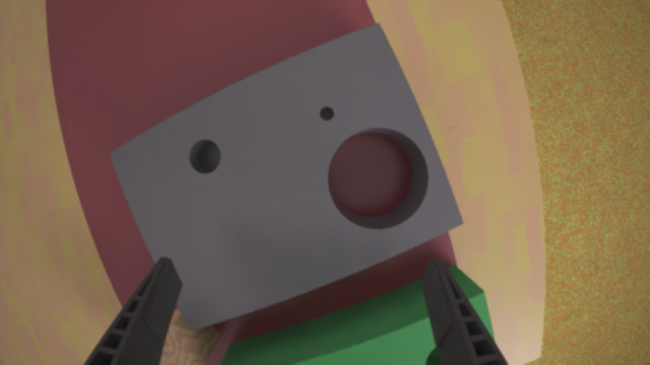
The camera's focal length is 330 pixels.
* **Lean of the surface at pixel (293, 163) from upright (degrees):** 90°
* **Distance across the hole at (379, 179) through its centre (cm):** 5.3 centimetres
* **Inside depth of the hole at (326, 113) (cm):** 1.3 centimetres
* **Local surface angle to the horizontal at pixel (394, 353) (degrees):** 0°
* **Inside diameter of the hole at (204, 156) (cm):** 1.8 centimetres
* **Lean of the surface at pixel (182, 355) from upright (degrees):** 0°
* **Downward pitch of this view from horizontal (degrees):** 85°
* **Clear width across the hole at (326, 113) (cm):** 0.7 centimetres
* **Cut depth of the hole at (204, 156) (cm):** 1.7 centimetres
